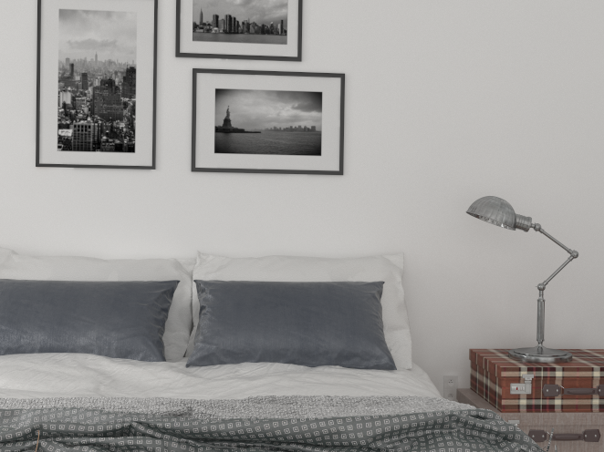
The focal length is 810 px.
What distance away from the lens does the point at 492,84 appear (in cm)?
393

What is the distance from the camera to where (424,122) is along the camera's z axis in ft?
12.8

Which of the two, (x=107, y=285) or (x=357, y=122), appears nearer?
(x=107, y=285)

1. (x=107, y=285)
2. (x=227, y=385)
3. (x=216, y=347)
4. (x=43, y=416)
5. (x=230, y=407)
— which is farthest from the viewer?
(x=107, y=285)

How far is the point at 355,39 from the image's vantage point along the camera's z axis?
3898mm

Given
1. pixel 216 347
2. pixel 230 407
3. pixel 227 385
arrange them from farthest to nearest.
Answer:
pixel 216 347, pixel 227 385, pixel 230 407

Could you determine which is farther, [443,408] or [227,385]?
[227,385]

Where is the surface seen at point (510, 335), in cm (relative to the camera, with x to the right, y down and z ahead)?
(102, 54, 393)

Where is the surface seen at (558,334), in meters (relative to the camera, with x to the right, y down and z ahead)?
(1.27, 0.54, 3.94)

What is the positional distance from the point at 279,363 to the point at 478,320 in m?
1.21

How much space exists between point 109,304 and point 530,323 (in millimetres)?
2015

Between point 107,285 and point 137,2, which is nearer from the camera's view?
point 107,285

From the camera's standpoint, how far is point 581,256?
12.9 feet

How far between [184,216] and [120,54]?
2.66 ft

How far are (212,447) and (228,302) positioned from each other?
1293 mm

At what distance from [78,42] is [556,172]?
2.36 m

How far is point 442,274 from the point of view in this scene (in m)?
3.91

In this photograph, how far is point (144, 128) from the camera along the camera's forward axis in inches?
151

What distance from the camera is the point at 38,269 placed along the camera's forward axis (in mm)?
3538

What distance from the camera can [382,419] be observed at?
6.52 ft

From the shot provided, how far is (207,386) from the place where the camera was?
2.82 m

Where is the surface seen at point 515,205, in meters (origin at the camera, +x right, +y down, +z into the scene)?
(1.05, -0.10, 3.93)

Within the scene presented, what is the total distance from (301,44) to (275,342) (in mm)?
1498
